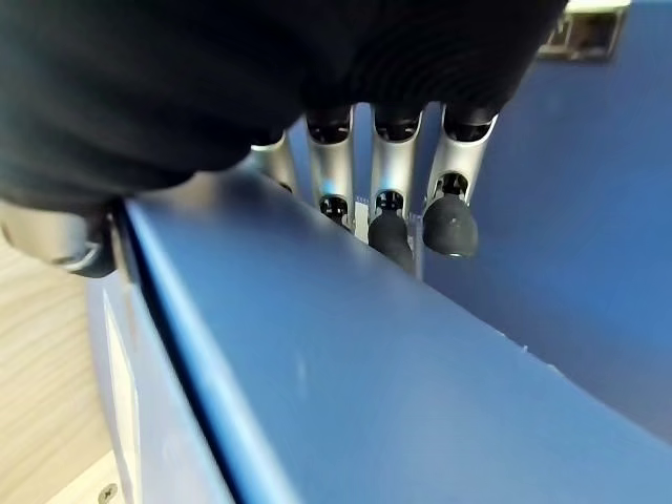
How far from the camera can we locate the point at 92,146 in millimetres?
63

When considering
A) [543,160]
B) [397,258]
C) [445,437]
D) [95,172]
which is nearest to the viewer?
[445,437]

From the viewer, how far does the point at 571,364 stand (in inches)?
6.19

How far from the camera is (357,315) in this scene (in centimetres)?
6.4

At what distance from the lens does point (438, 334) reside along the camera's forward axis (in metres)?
0.064

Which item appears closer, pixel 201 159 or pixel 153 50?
pixel 153 50

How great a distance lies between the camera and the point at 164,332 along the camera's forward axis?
6.3 cm

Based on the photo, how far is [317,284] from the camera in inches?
2.69

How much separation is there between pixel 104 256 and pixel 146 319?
1.75 inches

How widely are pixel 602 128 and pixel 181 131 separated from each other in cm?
14.7

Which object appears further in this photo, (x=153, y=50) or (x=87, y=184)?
(x=87, y=184)

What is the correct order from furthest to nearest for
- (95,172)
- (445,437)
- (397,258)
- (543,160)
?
(543,160), (397,258), (95,172), (445,437)

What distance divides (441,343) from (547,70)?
131 millimetres

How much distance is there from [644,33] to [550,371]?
0.421 feet

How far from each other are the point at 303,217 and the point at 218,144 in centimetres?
3.0

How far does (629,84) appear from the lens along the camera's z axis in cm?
11.5

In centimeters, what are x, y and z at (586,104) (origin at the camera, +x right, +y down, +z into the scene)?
(9.9, -6.2, 12.4)

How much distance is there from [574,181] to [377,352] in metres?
0.130

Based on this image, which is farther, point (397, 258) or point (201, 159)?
point (397, 258)

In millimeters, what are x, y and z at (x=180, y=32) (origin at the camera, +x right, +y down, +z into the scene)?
(-20, -33, 46)

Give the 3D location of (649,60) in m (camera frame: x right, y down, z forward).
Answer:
(0.111, -0.071, 0.109)

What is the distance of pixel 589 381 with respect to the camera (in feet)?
0.508

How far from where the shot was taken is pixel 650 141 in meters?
0.116
